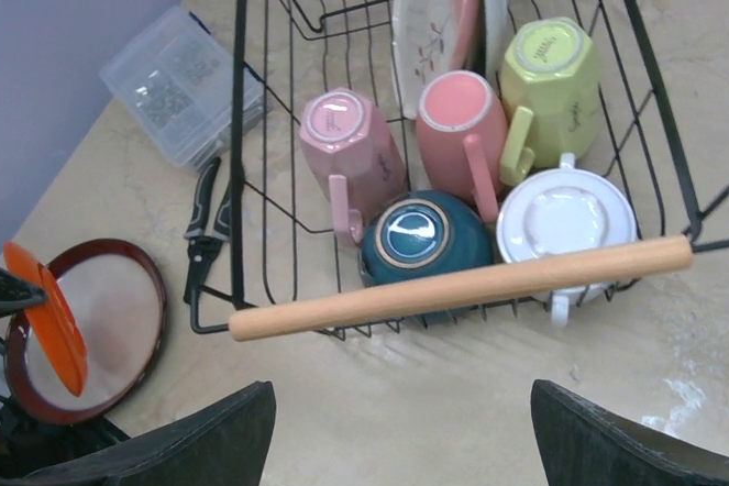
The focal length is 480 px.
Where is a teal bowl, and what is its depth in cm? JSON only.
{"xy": [427, 239], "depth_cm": 37.8}
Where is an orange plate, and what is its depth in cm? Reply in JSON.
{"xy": [51, 318], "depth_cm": 38.4}
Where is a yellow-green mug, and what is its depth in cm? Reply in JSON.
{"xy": [549, 74], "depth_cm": 34.9}
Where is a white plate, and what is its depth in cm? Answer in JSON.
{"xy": [435, 54], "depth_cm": 44.0}
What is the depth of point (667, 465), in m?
0.075
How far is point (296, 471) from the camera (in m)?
0.438
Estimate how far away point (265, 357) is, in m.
0.478
